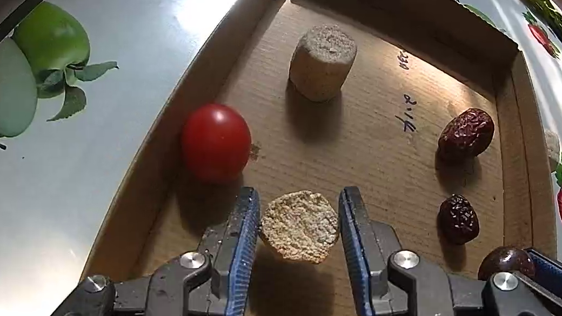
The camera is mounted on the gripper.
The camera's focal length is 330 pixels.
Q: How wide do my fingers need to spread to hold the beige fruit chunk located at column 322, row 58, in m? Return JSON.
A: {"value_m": 0.028}
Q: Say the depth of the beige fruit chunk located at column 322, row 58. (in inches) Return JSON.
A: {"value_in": 6.2}
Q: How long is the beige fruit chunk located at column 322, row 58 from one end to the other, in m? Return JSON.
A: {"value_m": 0.040}
